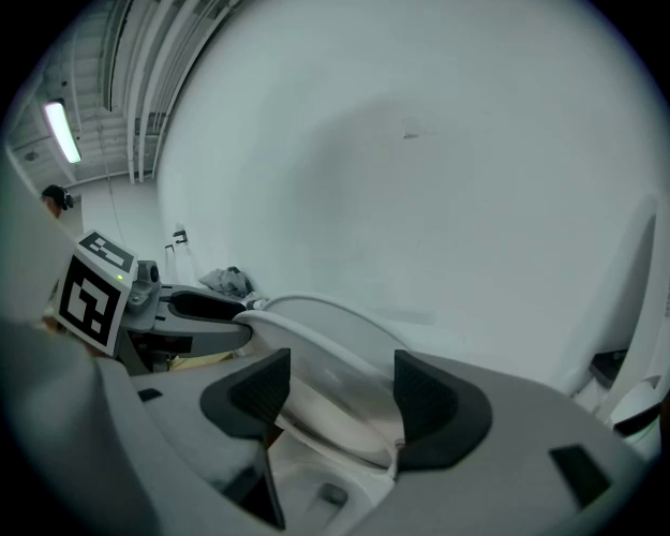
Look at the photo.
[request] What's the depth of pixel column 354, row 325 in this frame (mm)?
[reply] 135 mm
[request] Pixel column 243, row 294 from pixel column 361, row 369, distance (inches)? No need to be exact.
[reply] 26 in
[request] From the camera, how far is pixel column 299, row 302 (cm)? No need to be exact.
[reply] 15 cm
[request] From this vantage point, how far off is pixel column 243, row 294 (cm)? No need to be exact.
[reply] 63 cm
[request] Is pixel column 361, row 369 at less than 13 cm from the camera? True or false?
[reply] true
